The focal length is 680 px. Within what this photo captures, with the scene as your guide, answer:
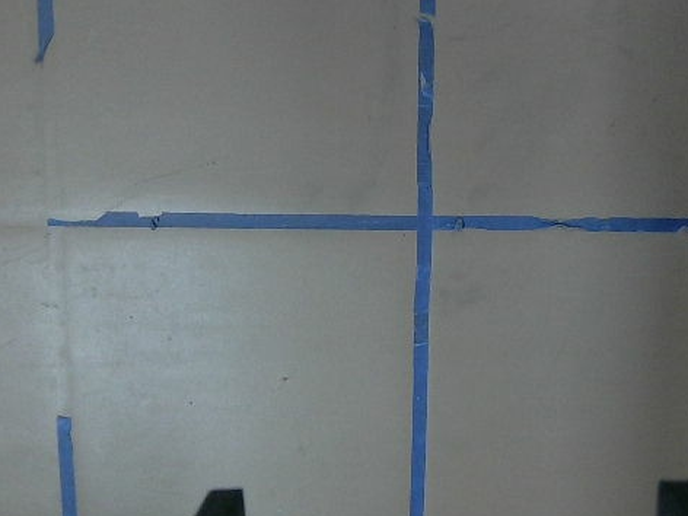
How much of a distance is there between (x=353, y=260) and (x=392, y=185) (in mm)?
57

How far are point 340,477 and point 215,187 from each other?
22.1 centimetres

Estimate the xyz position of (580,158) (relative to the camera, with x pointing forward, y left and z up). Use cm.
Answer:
(44.3, -15.8, 6.7)

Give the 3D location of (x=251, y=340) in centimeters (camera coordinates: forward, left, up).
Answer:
(47.3, 6.3, -5.7)

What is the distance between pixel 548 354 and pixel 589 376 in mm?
33

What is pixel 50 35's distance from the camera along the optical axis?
0.450m

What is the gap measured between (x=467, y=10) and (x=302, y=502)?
35.6cm

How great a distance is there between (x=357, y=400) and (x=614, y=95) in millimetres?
270

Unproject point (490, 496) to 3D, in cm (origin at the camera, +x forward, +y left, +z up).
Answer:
(48.2, -10.5, -17.2)

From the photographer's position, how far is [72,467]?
494 mm

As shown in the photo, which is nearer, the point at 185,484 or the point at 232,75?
the point at 232,75

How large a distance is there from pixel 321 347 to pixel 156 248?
130 millimetres

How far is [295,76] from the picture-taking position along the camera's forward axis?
445 mm

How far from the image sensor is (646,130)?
17.25 inches

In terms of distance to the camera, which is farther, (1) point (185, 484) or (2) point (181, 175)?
(1) point (185, 484)

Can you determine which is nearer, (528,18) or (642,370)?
(528,18)

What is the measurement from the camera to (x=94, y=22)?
1.468ft

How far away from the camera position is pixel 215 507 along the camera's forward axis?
13.7 cm

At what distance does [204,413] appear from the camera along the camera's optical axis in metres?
0.483

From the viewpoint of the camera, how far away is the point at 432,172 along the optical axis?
45.0 cm

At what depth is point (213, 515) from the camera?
134 mm
